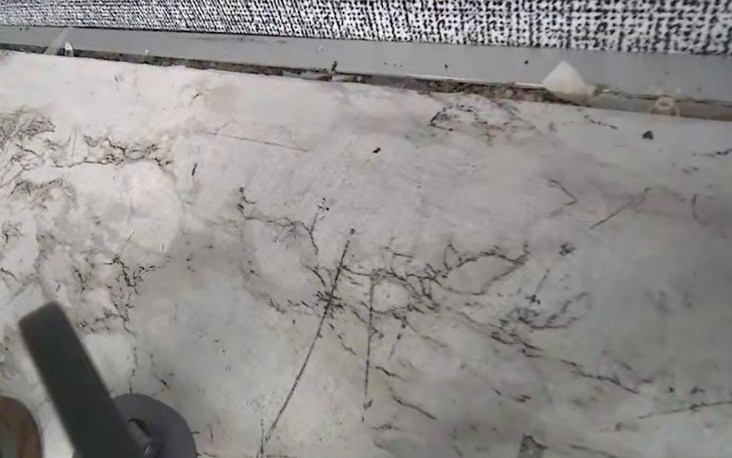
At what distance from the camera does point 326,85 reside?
1.025ft

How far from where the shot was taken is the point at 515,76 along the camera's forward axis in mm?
294

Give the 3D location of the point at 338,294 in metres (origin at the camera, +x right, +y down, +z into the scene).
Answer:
(-0.015, 0.028, 0.257)

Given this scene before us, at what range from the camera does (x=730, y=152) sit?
23.6 centimetres

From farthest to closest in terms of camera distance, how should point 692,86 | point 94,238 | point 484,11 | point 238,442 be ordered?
point 94,238
point 484,11
point 692,86
point 238,442

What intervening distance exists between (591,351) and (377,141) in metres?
0.127

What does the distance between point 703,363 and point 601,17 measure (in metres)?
0.144

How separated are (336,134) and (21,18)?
0.431 m

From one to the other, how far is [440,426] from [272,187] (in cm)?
14.1

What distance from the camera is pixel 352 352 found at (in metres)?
0.243

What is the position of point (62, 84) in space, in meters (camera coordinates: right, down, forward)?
(-0.251, -0.114, 0.412)

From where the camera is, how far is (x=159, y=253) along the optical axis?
301mm

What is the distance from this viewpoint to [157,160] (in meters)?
0.334

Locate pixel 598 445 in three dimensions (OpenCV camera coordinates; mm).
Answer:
(73, 67, 206)

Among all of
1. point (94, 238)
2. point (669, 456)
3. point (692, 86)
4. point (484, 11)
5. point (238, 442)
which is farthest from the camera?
point (94, 238)

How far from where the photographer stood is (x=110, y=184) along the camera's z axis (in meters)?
0.340

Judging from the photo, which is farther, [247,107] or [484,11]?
[247,107]

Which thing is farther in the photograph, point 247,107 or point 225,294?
point 247,107

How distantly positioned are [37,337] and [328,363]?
0.576 ft

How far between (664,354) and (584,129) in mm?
88

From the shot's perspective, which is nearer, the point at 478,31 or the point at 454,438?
the point at 454,438

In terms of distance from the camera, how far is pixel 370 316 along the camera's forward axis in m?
0.248

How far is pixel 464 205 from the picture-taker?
0.257m
